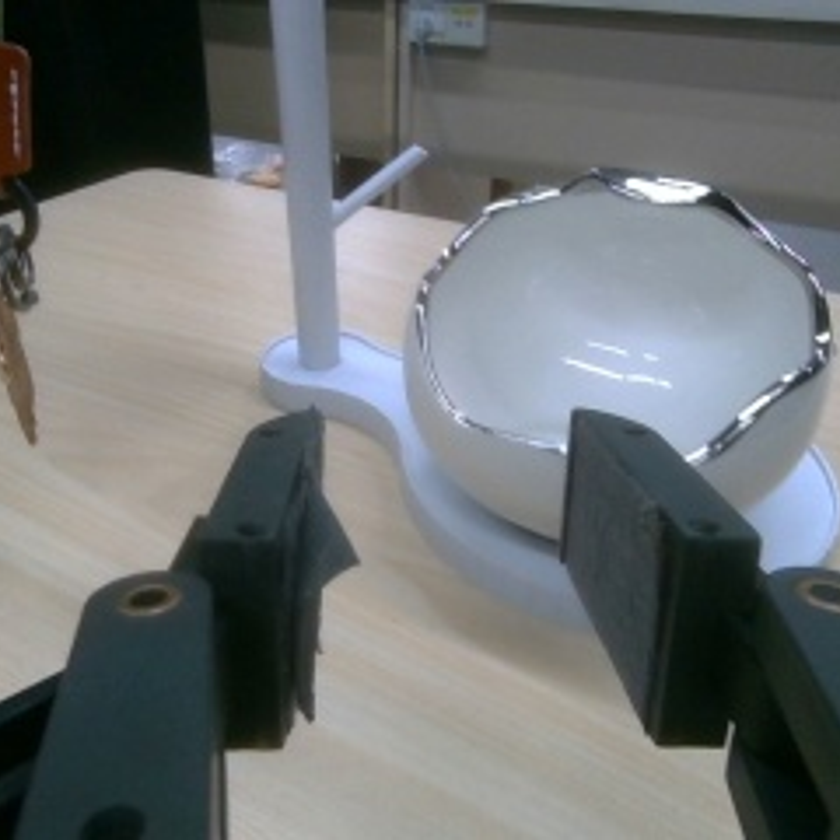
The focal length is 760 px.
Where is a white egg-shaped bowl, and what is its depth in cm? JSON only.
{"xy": [617, 302], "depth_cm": 28.8}
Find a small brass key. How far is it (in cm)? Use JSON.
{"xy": [5, 267], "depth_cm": 21.7}
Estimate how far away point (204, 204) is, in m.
0.600
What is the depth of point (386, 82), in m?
1.684
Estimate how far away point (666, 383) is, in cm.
27.7
